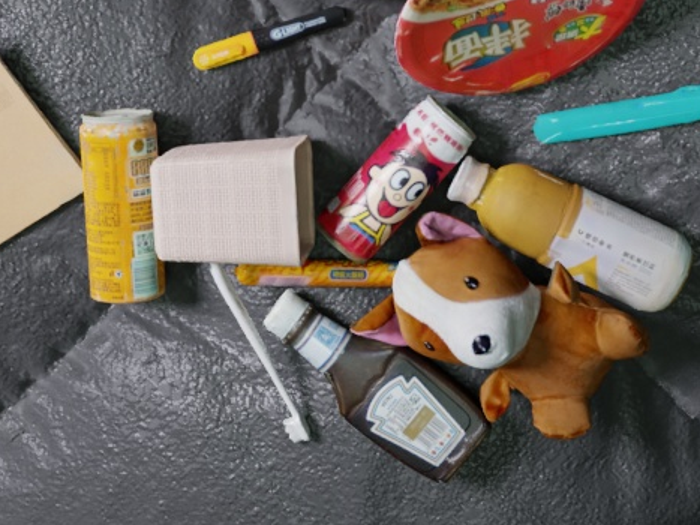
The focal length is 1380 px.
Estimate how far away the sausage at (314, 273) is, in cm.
108.9
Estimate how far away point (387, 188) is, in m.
1.032
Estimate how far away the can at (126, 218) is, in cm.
106.4
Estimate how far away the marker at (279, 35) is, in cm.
106.1
